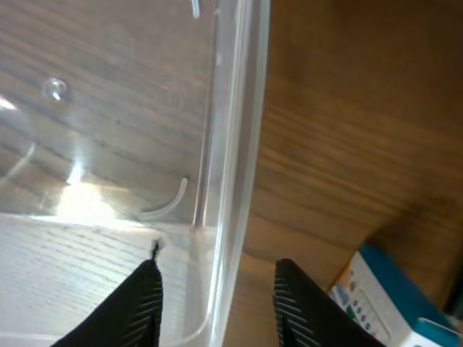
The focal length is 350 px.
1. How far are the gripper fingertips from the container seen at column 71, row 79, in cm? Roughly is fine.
About 15 cm.
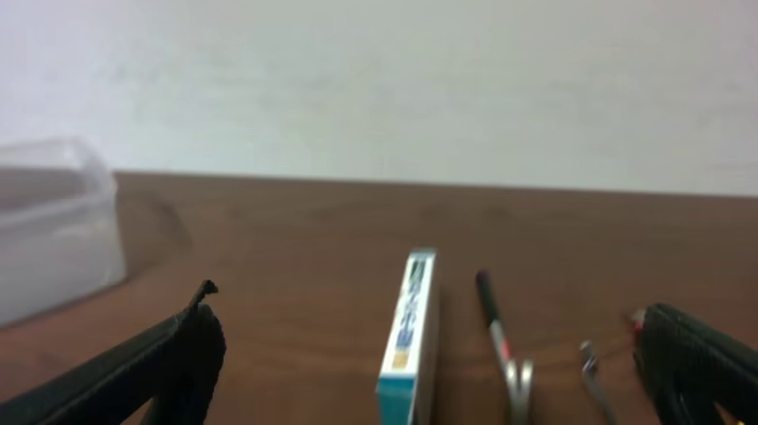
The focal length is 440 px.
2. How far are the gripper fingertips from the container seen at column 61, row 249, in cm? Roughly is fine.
About 40 cm.
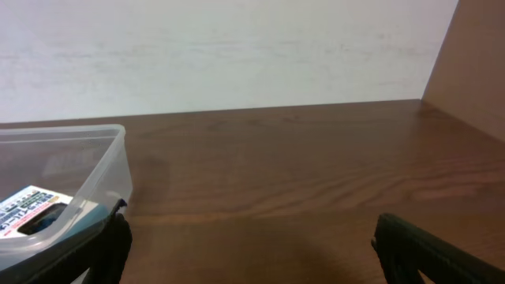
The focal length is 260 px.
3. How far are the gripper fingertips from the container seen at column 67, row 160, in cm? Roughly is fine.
About 37 cm.
